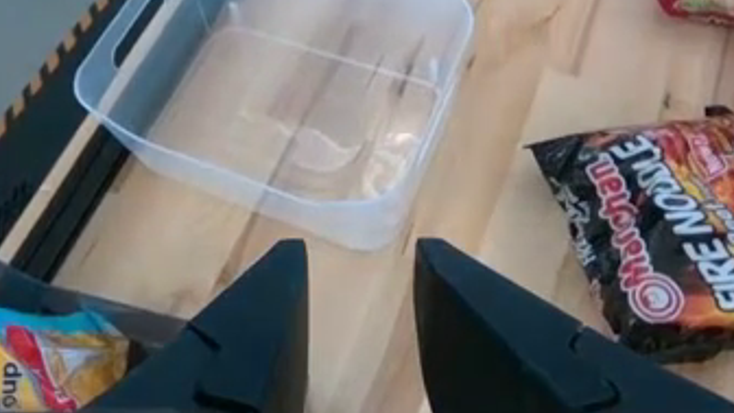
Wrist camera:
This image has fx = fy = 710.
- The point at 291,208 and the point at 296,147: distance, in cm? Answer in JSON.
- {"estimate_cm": 5.4}
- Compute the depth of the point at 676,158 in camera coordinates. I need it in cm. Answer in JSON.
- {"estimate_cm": 38.3}
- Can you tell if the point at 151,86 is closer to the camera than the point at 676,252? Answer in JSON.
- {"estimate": false}
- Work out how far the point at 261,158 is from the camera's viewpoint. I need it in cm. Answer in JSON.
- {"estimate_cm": 44.8}
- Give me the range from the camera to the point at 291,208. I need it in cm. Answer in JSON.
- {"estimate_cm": 41.1}
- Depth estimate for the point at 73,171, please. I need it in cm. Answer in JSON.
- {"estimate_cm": 43.2}
